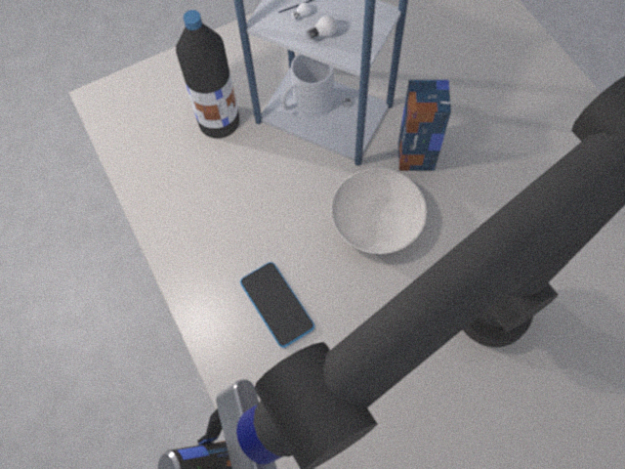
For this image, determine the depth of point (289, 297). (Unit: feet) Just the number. 4.1
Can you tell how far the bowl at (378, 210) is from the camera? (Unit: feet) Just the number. 4.3
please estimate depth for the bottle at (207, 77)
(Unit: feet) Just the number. 4.0
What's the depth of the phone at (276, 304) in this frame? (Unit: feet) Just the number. 4.1
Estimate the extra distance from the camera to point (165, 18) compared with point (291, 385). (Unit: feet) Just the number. 6.1
